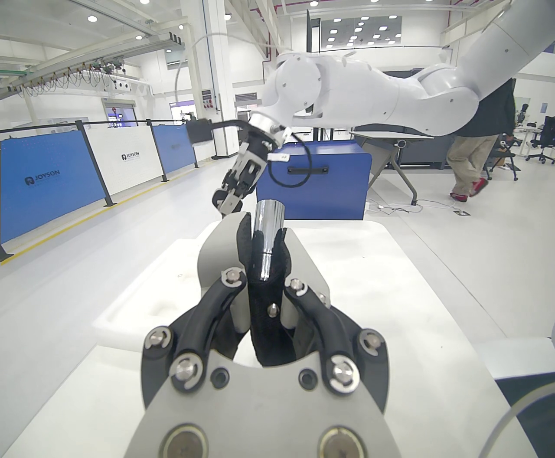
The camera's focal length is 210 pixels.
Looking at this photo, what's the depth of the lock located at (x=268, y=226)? The estimated depth of the lock located at (x=268, y=226) from the camera is 0.13 m.
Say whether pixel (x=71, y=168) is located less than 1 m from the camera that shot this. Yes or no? No
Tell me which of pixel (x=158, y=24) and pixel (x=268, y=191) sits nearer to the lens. In the comparison between pixel (x=158, y=24) and pixel (x=268, y=191), the closer to the camera is pixel (x=268, y=191).
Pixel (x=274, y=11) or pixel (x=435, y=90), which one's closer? Of pixel (x=435, y=90) and pixel (x=274, y=11), the one in front from the camera's view is pixel (x=435, y=90).
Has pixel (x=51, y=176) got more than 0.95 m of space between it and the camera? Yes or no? Yes
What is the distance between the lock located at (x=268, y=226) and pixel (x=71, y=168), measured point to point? distance from the lock located at (x=268, y=226) to pixel (x=71, y=168) is roughly 3.60 m
